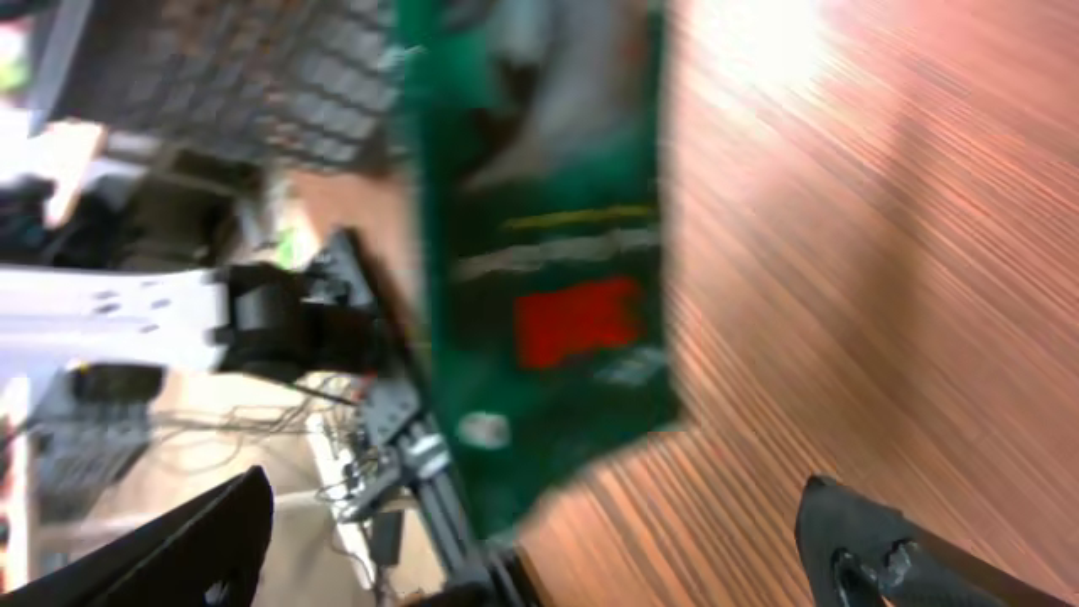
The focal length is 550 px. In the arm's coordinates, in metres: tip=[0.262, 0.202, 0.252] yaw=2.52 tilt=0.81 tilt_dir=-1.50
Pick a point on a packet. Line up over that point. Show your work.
Packet: at (508, 188)
Spot straight below the gripper: (795, 427)
Offset right in the image ≈ -0.064 m
Offset up in the image ≈ 0.096 m
Image right, in the arm's axes = (cos(yaw), sin(yaw)) = (cos(2.52), sin(2.52)) = (-0.813, 0.582)
Image up, in the arm's axes = (-sin(yaw), cos(yaw)) = (-0.582, -0.813)
Move = offset right × image right + offset up × image up = -0.064 × (-0.813, 0.582) + 0.096 × (-0.582, -0.813) = (-0.004, -0.115) m
Target = tip + move = (0.262, 0.202) + (-0.004, -0.115) = (0.258, 0.087) m
Distance to move = √((-0.004)² + (-0.115)²) = 0.115 m
Already lined up (within 0.02 m)? 0.115 ≥ 0.02, so no
